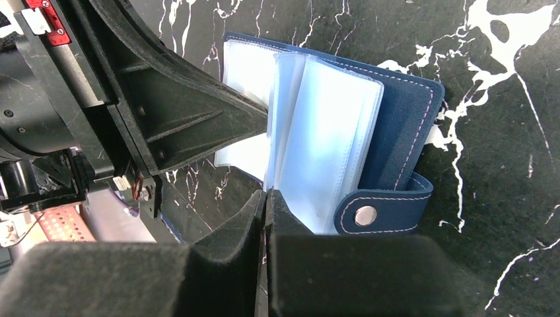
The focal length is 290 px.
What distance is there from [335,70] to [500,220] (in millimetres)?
100

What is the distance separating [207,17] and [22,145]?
15.7 centimetres

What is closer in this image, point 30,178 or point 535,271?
point 535,271

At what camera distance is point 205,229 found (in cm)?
31.6

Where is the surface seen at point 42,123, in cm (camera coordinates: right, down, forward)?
(-12.0, -1.9, 14.2)

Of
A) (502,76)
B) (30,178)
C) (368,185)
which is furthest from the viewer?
(30,178)

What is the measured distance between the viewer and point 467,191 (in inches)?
5.16

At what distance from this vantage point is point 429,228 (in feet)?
0.479

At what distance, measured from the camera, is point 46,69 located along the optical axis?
0.403 ft

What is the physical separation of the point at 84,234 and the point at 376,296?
84.2 centimetres

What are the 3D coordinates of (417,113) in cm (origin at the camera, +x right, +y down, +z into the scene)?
(6.2, -2.2, 12.9)

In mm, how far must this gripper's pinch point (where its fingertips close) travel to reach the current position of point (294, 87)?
59

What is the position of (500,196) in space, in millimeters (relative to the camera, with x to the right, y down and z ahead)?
(95, 15, 123)

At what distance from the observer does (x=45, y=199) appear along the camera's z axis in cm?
32.6

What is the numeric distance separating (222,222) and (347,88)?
198 millimetres

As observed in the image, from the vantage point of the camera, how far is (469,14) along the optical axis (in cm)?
11.7

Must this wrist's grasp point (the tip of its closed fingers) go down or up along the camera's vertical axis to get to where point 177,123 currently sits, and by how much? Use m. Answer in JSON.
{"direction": "up", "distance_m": 0.040}

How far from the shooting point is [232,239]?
0.080 m

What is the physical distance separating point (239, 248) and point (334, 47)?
132 millimetres

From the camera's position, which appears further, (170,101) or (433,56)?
(170,101)

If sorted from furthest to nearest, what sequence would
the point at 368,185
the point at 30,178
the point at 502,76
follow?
1. the point at 30,178
2. the point at 368,185
3. the point at 502,76

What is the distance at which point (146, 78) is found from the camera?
0.151 metres

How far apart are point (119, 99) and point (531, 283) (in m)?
0.207

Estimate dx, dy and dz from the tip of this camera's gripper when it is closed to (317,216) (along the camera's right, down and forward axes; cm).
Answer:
(2.8, 1.2, 0.6)

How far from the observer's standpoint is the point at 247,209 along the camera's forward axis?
0.108 m

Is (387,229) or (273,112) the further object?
(273,112)

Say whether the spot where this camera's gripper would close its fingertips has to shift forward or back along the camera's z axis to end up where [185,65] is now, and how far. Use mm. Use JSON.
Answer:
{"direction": "forward", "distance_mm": 20}
